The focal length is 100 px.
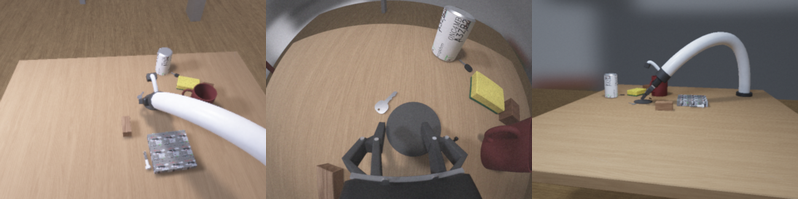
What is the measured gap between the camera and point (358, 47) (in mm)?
234

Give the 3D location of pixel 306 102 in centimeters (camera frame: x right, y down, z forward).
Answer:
(-21.3, 0.7, 17.2)

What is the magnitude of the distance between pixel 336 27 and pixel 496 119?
3.028 m

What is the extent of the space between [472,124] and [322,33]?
0.580m

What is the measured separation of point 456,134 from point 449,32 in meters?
0.187

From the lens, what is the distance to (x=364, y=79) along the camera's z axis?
0.640 feet

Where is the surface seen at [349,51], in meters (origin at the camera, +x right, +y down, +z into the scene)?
(-0.128, -0.125, 0.230)

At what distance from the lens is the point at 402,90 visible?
0.613 feet

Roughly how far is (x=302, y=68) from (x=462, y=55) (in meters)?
0.480

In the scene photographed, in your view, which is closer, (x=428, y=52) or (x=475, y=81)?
(x=475, y=81)

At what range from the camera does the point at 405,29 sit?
27.3 cm

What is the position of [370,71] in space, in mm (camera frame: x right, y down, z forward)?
(-60, -59, 203)

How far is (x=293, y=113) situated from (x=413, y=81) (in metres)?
0.295

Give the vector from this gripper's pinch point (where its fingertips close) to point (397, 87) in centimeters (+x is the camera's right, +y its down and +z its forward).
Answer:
(-1.0, -6.0, 5.1)

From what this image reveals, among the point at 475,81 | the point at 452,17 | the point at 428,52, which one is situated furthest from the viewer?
the point at 428,52

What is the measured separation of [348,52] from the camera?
0.229m

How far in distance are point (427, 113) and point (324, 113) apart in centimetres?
19.1

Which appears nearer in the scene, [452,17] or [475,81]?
[452,17]

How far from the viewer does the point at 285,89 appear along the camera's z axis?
18.6 centimetres

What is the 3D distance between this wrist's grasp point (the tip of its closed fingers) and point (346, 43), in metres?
0.279

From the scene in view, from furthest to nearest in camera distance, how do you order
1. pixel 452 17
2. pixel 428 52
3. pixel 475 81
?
pixel 428 52 > pixel 475 81 > pixel 452 17

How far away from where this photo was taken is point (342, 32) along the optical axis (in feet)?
0.903

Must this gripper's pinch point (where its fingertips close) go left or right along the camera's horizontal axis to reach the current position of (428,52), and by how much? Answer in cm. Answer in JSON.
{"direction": "right", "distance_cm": 6.6}

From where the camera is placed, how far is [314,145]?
14.0cm

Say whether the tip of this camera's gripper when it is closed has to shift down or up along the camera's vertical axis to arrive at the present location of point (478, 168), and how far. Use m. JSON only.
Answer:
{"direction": "down", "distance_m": 0.096}

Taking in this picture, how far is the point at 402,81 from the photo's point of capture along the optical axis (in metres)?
0.194
